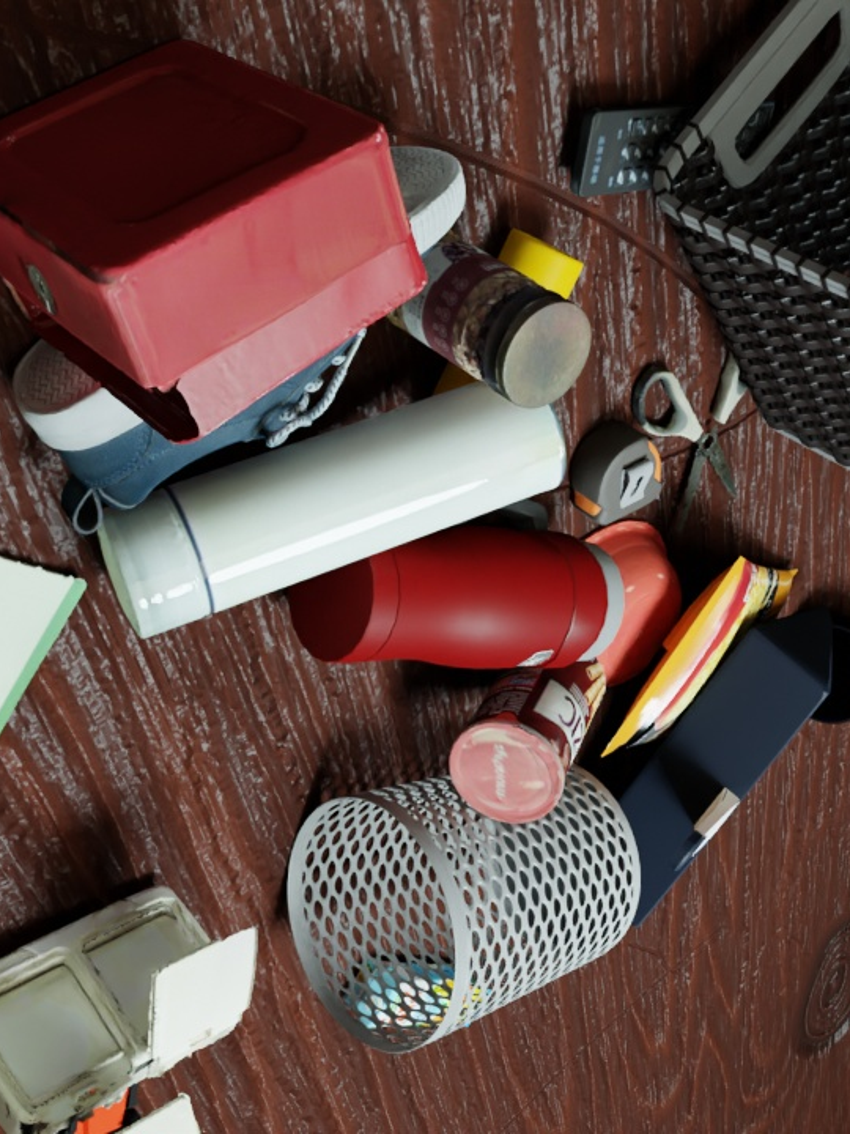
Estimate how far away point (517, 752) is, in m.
0.875
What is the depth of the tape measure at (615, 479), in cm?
91.1
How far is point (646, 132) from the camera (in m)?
0.791
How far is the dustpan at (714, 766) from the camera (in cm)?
104.4
